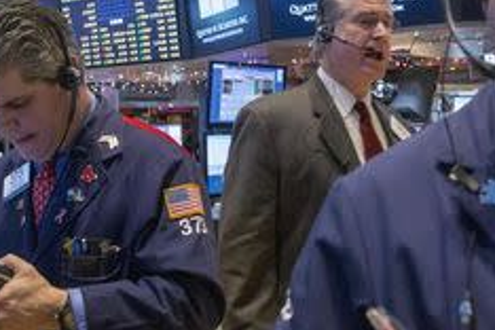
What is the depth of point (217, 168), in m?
5.17
